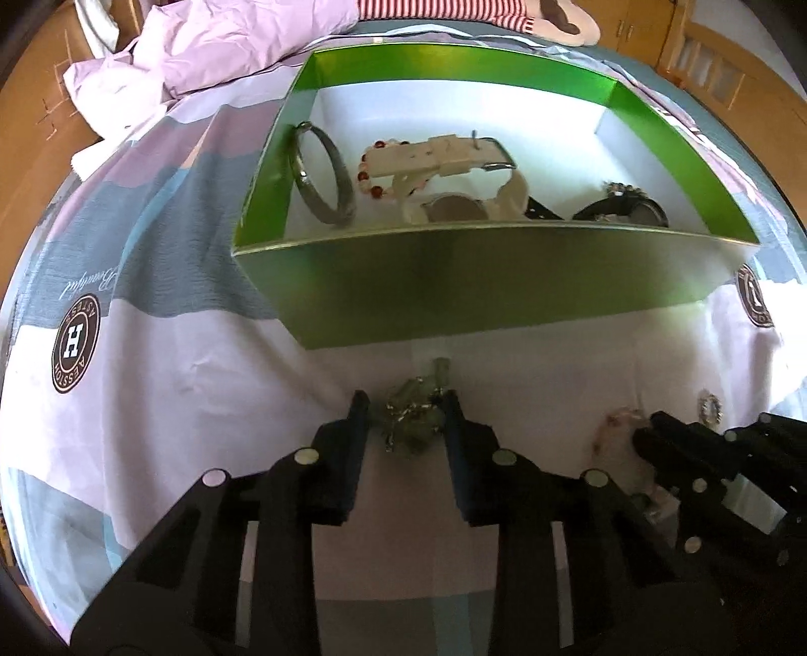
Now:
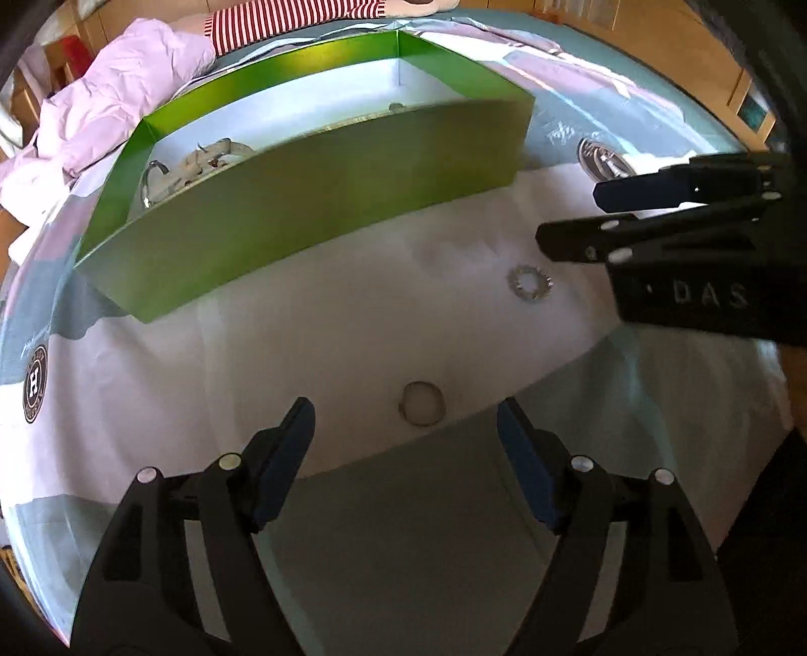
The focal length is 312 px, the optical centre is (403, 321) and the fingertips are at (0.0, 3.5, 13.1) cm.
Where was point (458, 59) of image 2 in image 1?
[687, 149]
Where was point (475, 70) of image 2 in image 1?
[703, 172]
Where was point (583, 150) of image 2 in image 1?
[739, 271]
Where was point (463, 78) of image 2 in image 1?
[689, 175]
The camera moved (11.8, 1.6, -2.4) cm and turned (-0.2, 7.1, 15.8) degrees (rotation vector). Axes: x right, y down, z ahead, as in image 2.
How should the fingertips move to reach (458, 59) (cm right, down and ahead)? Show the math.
In image 1: (687, 149)
Lens distortion: too large to triangulate
Estimated depth ≈ 16.7 cm
Right of the camera ≈ 4.1 cm
Down from the camera ≈ -19.4 cm
Offset = (right, down, depth) − fingertips = (4.1, -19.4, 16.7) − (0.0, 3.5, 13.1) = (4.1, -22.9, 3.6) cm
Is that point where the fingertips would close? no
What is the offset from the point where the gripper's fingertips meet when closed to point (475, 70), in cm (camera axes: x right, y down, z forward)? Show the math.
In image 1: (703, 172)
Lens distortion: too large to triangulate
Estimated depth ≈ 16.0 cm
Right of the camera ≈ 5.0 cm
Down from the camera ≈ -17.5 cm
Offset = (right, down, depth) − fingertips = (5.0, -17.5, 16.0) − (0.0, 3.5, 13.1) = (5.0, -21.0, 2.9) cm
Is that point where the fingertips would close? no
